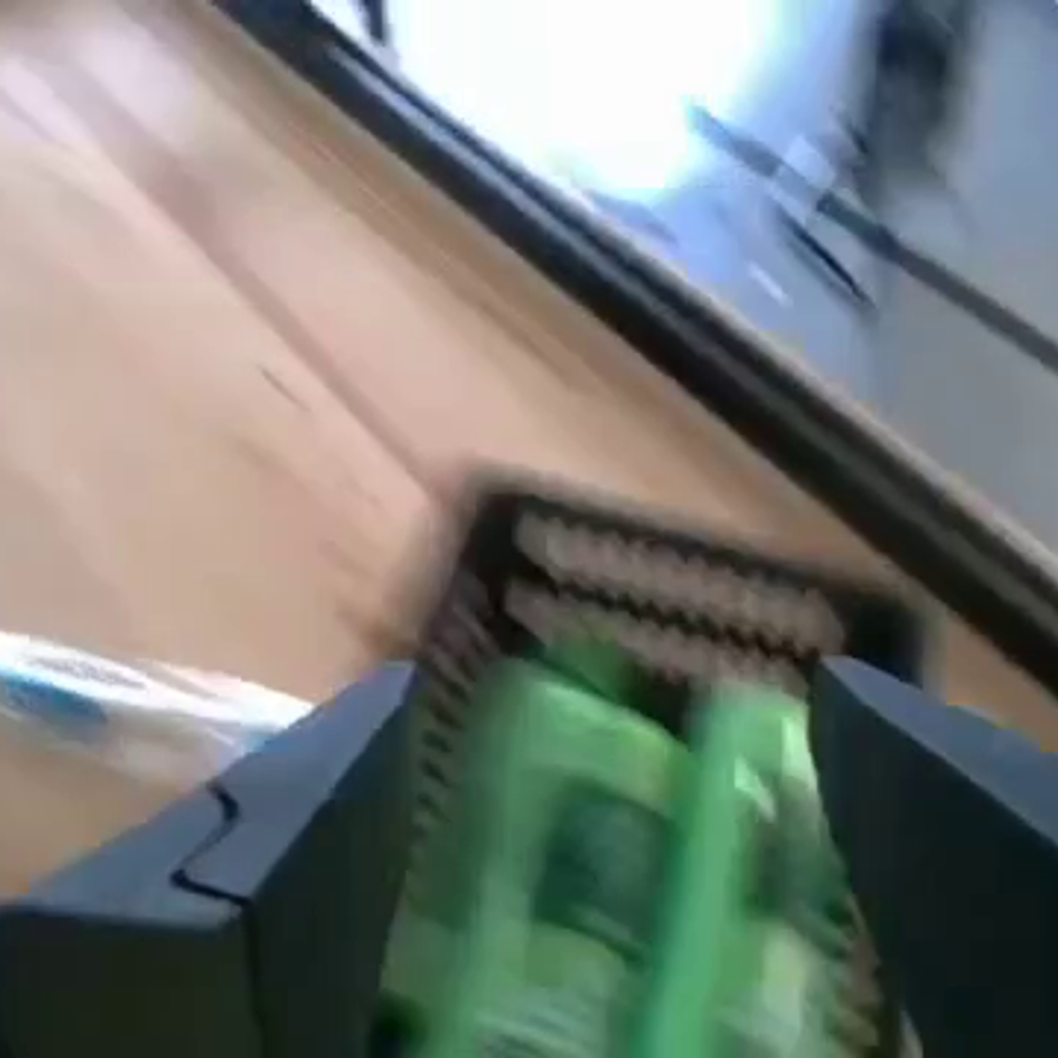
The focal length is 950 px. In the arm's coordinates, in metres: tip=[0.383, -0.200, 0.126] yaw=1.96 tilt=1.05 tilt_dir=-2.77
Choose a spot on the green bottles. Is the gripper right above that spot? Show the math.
Green bottles: at (609, 839)
Where the gripper would land: (585, 915)
Offset right in the image: about 0.005 m
Offset up in the image: about 0.014 m
Image right, in the arm's axes = (cos(yaw), sin(yaw)) = (cos(1.96), sin(1.96)) = (-0.379, 0.925)
Image up, in the arm's axes = (-sin(yaw), cos(yaw)) = (-0.925, -0.379)
Move = offset right * image right + offset up * image up = 0.005 * (-0.379, 0.925) + 0.014 * (-0.925, -0.379) = (-0.015, -0.001) m
New position = tip + move = (0.383, -0.200) + (-0.015, -0.001) = (0.368, -0.201) m
Distance to move = sqrt((-0.015)^2 + (-0.001)^2) = 0.015 m
Lined up (within 0.02 m)? 0.015 < 0.02, so yes
